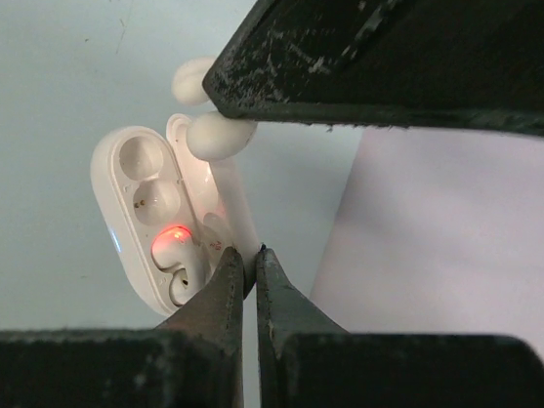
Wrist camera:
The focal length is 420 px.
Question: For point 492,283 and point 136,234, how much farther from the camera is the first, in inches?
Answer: 14.6 in

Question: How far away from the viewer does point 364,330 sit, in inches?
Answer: 22.9 in

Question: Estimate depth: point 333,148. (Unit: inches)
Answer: 23.4 in

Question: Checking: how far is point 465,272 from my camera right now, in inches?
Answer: 20.5 in

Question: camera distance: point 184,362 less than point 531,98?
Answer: yes

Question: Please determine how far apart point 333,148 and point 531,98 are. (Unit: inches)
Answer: 21.0 in

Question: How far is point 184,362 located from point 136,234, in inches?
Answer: 4.1 in

